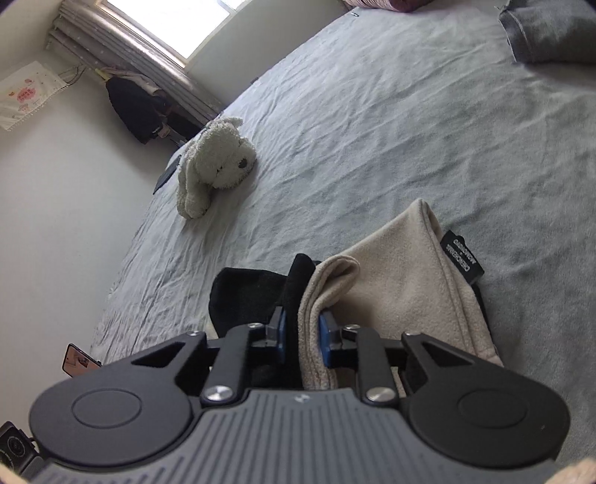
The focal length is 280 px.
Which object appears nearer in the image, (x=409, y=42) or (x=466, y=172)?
(x=466, y=172)

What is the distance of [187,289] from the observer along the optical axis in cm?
44.0

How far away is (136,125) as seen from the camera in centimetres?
201.2

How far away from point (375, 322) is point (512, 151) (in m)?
0.182

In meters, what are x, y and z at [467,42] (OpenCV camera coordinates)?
(0.248, -0.302, 0.267)

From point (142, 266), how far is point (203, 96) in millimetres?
2026

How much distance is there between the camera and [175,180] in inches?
47.12

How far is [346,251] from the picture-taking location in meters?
0.194

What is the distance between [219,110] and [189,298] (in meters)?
2.346

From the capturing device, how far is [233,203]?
0.494 m

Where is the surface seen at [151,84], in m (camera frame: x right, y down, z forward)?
(-1.328, -1.457, 1.912)

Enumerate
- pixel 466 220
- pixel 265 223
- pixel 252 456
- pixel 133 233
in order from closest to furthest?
pixel 252 456 < pixel 466 220 < pixel 265 223 < pixel 133 233

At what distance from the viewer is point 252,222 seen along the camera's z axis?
401mm

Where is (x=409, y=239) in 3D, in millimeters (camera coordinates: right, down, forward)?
(67, -4, 160)

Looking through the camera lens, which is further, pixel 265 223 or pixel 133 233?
pixel 133 233

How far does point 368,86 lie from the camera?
38.7cm

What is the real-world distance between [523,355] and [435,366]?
0.100m

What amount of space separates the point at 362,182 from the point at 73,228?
6.739 ft

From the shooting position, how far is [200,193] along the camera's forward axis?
0.568 meters

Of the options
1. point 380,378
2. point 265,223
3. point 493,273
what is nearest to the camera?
point 380,378

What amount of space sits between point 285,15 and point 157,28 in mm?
1251

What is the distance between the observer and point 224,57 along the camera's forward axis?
197.1cm

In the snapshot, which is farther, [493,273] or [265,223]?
[265,223]
